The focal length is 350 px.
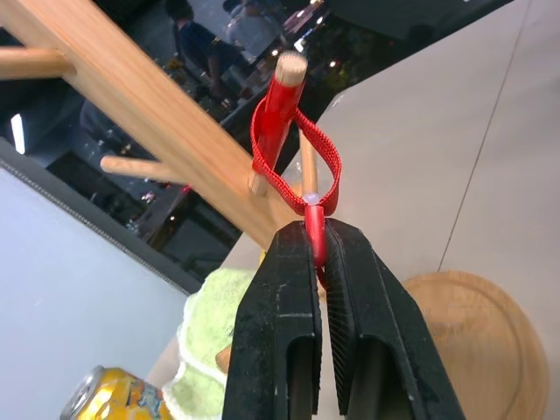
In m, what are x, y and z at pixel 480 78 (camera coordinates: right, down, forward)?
(0.239, -0.159, 0.407)

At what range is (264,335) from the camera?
62mm

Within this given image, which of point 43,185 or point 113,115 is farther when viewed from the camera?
point 43,185

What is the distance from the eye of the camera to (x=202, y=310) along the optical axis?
372 mm

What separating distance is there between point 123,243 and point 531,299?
0.96m

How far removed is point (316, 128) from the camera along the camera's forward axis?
0.11 metres

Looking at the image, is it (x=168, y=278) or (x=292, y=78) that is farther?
(x=168, y=278)

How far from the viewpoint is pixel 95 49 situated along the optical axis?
127 millimetres

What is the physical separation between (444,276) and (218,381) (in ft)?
0.73

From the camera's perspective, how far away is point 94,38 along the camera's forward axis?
0.13m

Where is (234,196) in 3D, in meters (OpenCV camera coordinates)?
(-0.021, -0.007, 0.159)

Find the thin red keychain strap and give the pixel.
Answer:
(292,162)

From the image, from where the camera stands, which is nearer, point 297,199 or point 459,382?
point 297,199

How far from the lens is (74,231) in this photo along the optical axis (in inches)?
35.44

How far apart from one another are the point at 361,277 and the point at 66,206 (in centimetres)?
103.3

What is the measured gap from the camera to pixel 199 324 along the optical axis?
14.18 inches

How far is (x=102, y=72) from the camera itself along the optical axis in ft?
0.42

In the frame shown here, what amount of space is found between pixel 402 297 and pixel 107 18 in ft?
0.47
